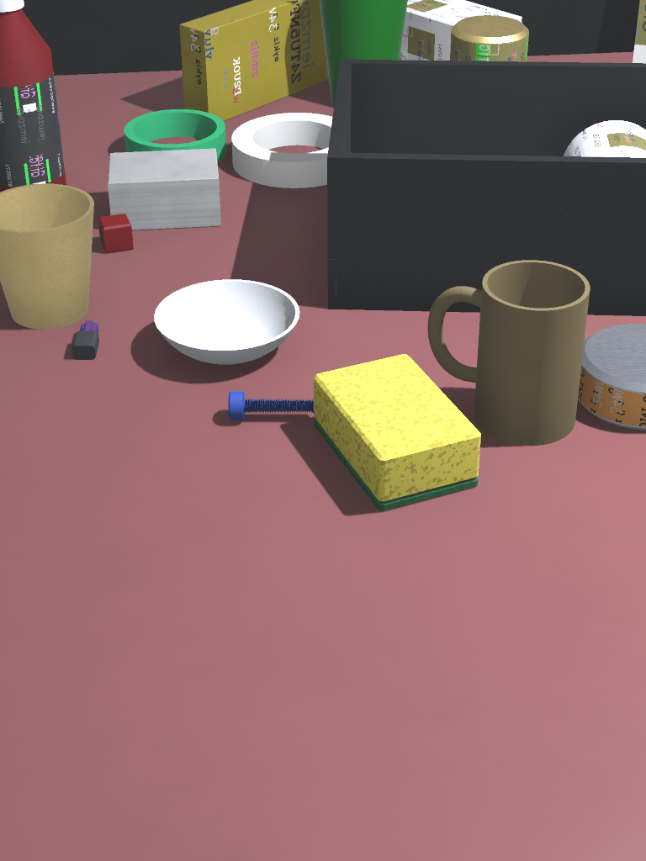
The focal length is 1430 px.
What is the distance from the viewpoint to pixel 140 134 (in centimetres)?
130.9

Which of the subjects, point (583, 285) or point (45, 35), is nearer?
point (583, 285)

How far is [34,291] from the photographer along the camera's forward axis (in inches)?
39.84

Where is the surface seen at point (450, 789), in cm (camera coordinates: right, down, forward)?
(6.0, 16.9, 67.1)

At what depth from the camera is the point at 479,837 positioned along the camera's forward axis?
64.8 centimetres

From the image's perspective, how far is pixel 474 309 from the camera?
1050mm

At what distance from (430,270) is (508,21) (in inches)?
12.38

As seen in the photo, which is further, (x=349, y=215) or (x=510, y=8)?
(x=510, y=8)

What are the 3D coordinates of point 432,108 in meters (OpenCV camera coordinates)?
(0.090, -0.263, 1.165)

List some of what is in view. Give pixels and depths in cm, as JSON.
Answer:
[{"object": "cube", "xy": [115, 233], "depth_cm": 112.7}, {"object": "bolt", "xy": [260, 405], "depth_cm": 92.8}]

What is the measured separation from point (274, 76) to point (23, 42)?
0.313 meters

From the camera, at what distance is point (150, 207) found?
1.158m

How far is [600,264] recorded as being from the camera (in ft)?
3.361

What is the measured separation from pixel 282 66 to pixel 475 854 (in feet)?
3.078

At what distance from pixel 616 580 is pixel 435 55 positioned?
74.9 cm

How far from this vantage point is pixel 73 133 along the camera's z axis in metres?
1.342

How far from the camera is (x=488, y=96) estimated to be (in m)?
1.157

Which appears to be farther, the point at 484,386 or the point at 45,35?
the point at 45,35
